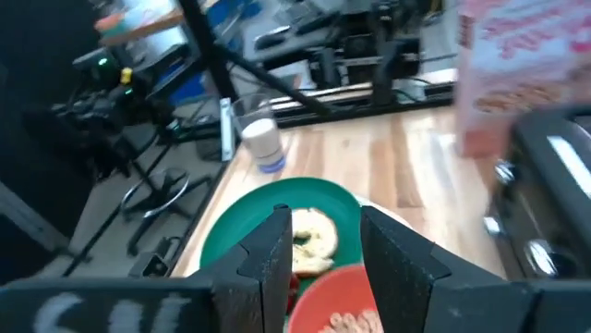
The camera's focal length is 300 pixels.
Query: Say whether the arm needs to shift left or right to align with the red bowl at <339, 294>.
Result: right
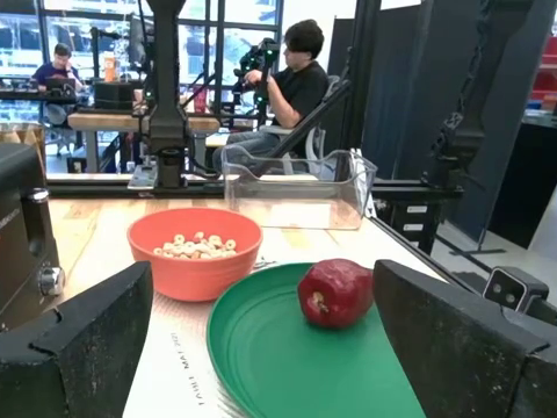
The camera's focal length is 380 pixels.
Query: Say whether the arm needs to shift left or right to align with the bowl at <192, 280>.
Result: left
